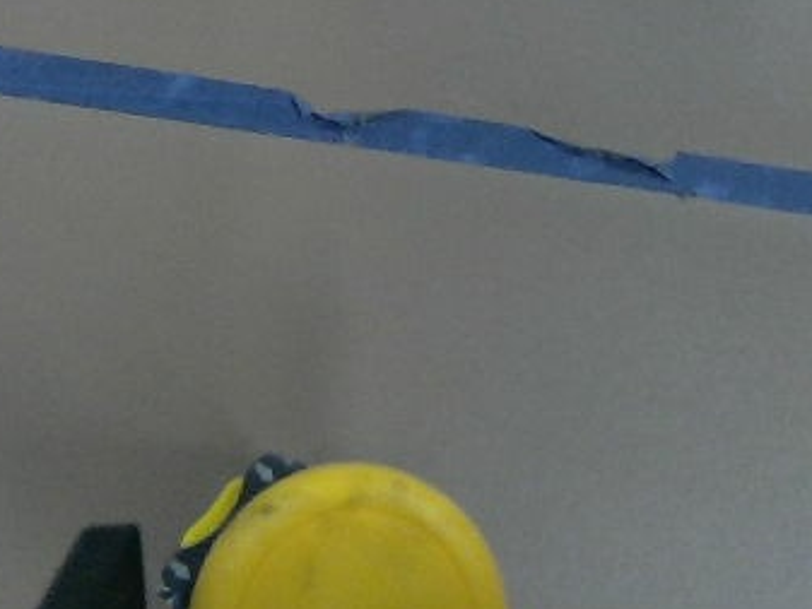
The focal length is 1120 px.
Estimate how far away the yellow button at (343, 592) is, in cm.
16.1
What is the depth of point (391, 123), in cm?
23.0
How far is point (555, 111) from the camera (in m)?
0.238
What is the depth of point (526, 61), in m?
0.240
